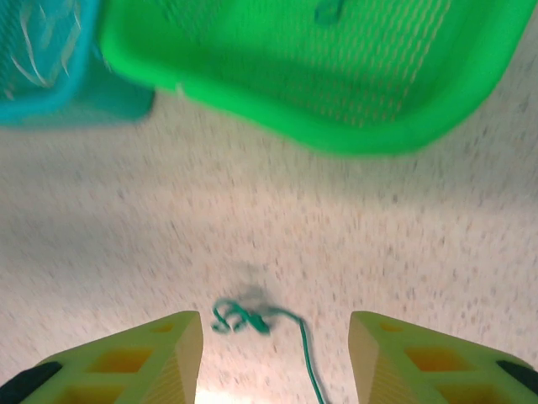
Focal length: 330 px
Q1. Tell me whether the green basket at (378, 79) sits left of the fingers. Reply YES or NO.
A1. NO

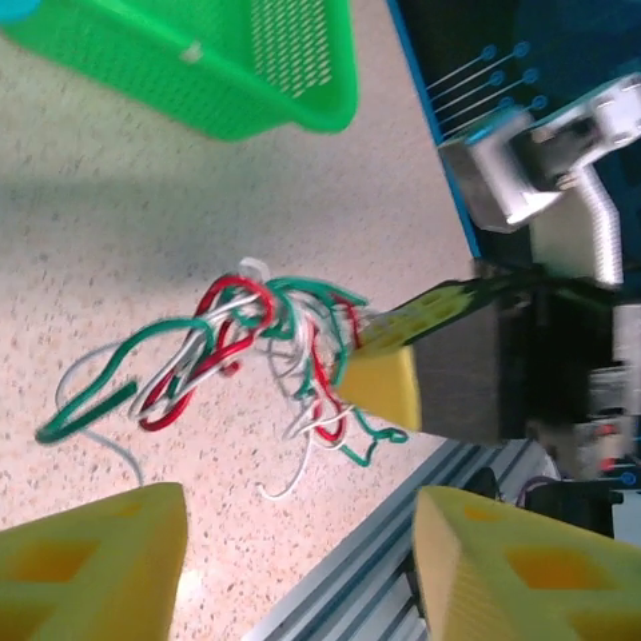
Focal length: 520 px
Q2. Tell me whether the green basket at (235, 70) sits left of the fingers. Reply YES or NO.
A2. YES

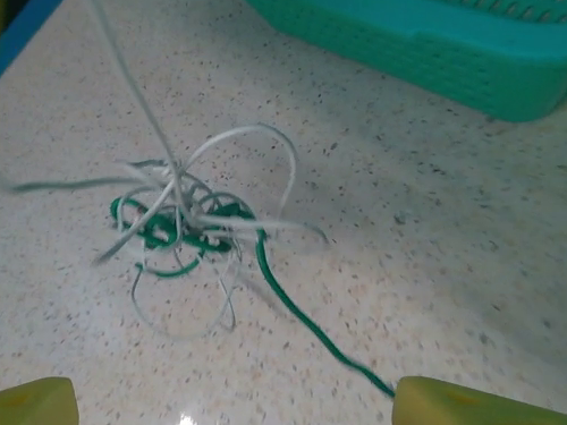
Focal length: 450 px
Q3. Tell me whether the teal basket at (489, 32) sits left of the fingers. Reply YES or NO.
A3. NO

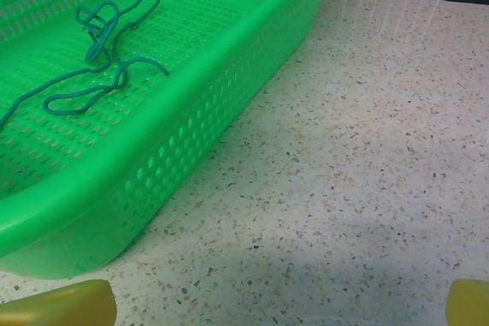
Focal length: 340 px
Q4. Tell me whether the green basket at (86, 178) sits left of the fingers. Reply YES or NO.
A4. YES

